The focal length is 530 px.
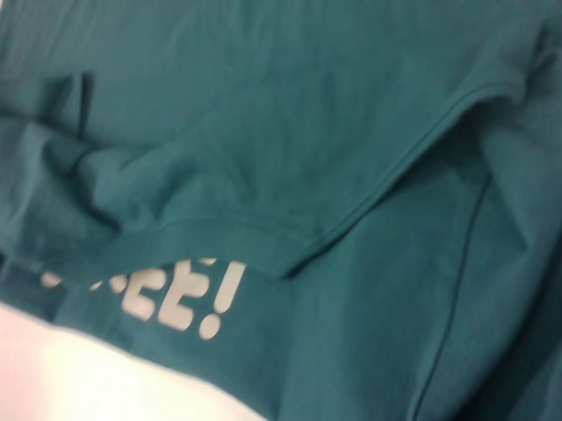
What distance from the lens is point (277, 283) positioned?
0.967 feet

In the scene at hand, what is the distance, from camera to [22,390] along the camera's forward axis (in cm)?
41.3

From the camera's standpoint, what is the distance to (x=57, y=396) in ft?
1.266

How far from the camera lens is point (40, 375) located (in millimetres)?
401

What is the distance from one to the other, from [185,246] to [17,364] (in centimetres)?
20.2

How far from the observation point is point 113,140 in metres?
0.392

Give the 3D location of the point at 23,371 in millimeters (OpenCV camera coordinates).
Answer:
(-204, 123, 416)

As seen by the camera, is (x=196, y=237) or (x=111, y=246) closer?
(x=196, y=237)

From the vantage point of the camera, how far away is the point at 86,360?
1.229 ft

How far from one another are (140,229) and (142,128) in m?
0.072

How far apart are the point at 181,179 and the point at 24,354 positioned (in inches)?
8.12

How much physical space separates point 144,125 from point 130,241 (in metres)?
0.082

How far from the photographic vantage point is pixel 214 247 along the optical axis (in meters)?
0.317

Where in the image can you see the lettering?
[168,294]

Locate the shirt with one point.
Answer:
(264, 105)

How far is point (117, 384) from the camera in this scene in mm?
352

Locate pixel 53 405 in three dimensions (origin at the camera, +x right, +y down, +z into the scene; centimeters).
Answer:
(-16.8, 13.9, 38.7)

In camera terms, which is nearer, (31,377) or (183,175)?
(183,175)
